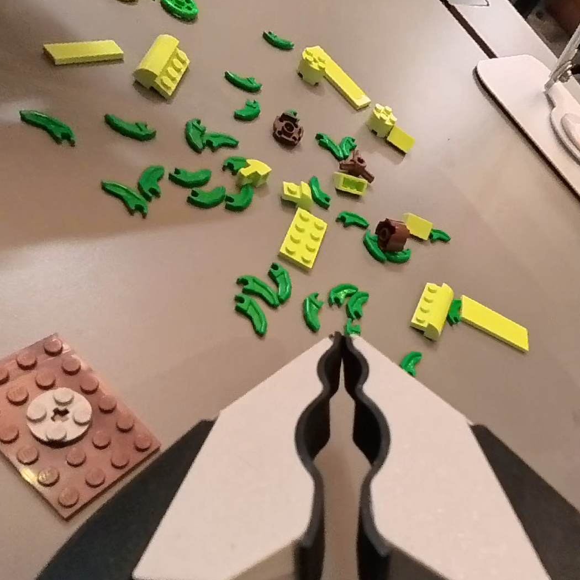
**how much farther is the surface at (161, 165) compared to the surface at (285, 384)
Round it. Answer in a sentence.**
Compared with the surface at (285, 384), the surface at (161, 165) is farther from the lens by 0.10 m.

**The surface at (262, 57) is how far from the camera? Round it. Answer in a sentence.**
The surface at (262, 57) appears at a camera distance of 0.29 m.

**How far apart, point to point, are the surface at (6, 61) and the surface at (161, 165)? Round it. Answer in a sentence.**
The vector from the surface at (6, 61) to the surface at (161, 165) has a length of 0.07 m.

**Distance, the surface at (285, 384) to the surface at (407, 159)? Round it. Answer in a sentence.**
Measured in 3D, the distance from the surface at (285, 384) to the surface at (407, 159) is 0.23 m.

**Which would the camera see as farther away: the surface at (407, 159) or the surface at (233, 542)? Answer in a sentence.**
Between the surface at (407, 159) and the surface at (233, 542), the object deeper in the scene is the surface at (407, 159).

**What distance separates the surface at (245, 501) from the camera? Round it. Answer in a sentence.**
The range from the camera to the surface at (245, 501) is 0.07 m.

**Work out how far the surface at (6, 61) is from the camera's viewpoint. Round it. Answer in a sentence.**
Looking through the camera, the surface at (6, 61) is about 0.21 m away.

